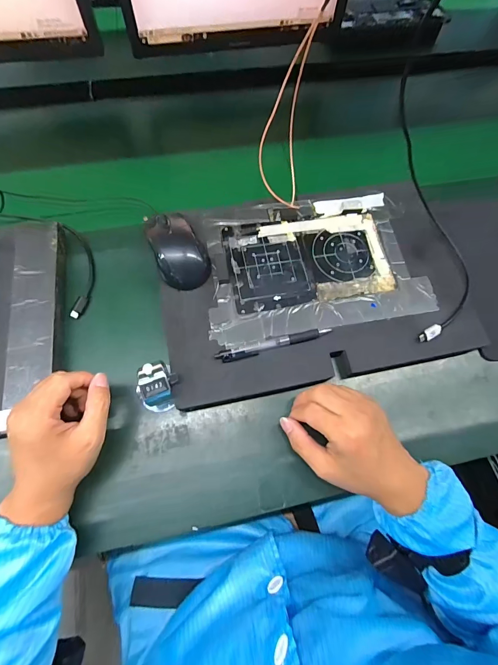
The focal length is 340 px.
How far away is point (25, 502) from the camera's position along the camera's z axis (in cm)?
30.7

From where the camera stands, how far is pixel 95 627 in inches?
24.86

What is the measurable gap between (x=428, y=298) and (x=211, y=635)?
1.455 ft

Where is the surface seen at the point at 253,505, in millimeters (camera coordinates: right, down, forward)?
(5, 181, 367)

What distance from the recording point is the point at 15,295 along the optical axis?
1.321 feet

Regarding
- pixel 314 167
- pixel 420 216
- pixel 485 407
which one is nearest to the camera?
pixel 485 407

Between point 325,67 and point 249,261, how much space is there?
1.703ft

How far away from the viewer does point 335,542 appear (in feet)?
1.54

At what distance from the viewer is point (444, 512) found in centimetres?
32.9

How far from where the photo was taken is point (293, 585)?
1.259 ft

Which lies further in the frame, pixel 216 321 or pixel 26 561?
pixel 216 321

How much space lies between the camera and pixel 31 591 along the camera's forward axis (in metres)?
0.29

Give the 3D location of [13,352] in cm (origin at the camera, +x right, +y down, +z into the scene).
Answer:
(-26.2, 2.1, 38.2)

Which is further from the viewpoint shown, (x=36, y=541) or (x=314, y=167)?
(x=314, y=167)

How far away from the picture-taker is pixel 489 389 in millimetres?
417

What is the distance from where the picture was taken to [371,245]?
1.470 feet

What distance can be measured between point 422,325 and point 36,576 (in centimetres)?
46.4

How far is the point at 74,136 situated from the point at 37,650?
2.493 ft

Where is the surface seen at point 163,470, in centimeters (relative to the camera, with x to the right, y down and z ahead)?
(-9.1, 14.8, 37.6)

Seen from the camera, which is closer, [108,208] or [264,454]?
[264,454]

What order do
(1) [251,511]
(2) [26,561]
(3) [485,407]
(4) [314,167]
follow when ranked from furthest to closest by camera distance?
(4) [314,167], (3) [485,407], (1) [251,511], (2) [26,561]

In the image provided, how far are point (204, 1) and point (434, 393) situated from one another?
2.174ft

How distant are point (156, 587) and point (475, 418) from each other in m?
0.47
